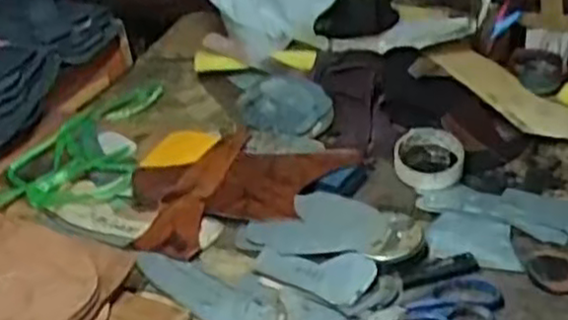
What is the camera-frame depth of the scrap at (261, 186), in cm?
88.1
